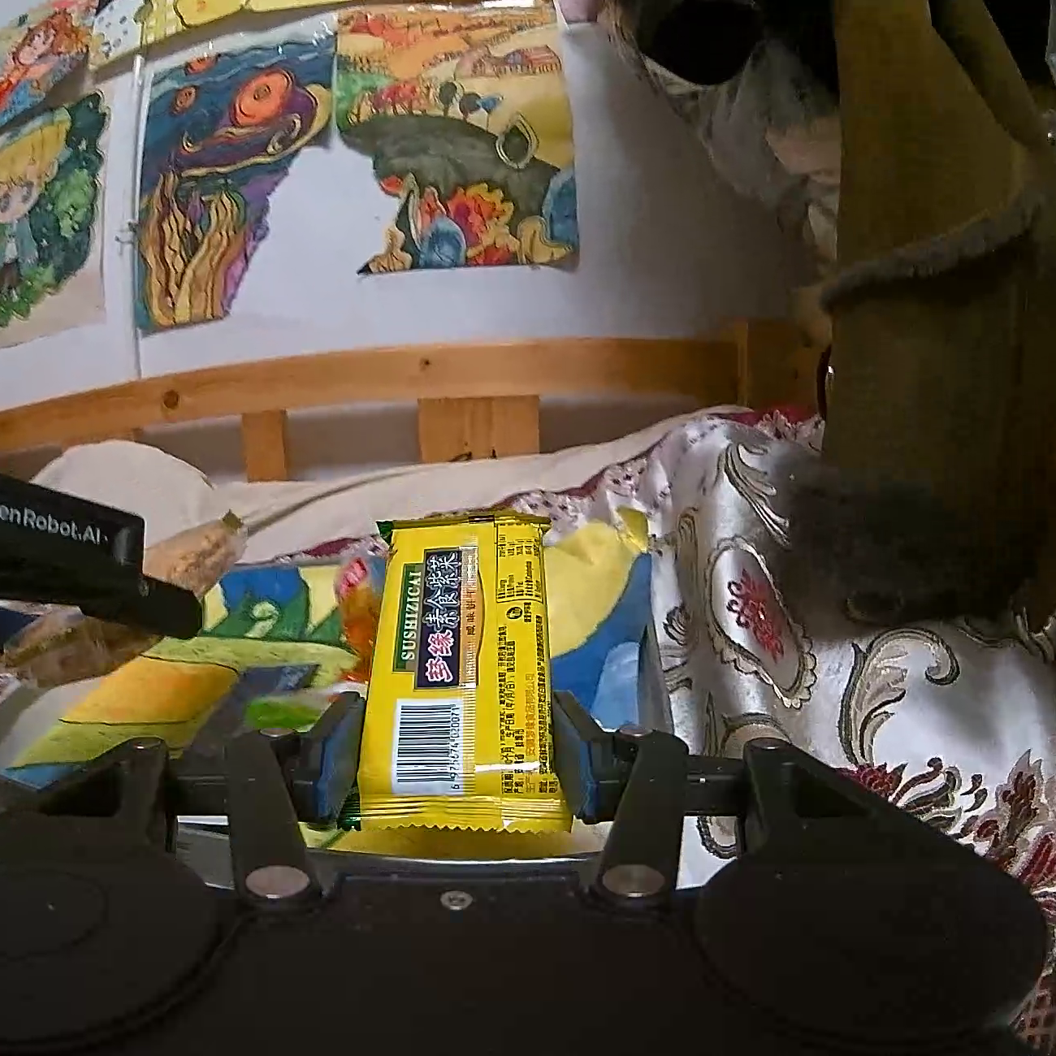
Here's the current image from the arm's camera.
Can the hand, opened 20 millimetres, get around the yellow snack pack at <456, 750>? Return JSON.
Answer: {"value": false}
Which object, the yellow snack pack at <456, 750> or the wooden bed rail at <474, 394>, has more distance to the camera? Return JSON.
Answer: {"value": "wooden bed rail"}
